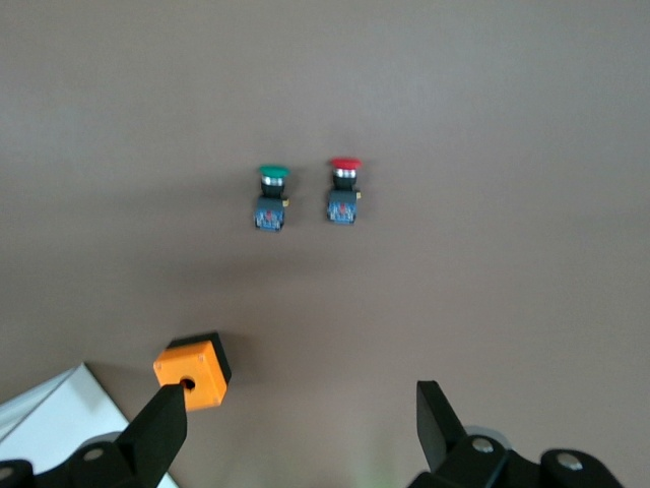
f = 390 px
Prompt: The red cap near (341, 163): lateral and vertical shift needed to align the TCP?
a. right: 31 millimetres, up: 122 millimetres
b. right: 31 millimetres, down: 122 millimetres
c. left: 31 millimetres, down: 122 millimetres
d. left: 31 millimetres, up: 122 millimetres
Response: a

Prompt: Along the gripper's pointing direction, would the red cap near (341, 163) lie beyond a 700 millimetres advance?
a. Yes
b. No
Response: b

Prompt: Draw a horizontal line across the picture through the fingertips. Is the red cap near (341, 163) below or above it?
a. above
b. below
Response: a

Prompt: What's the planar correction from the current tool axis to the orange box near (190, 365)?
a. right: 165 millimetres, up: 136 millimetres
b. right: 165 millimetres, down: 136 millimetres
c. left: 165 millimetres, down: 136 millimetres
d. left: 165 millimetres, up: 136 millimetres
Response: c

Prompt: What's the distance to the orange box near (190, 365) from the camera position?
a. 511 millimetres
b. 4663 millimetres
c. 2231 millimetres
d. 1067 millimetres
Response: a

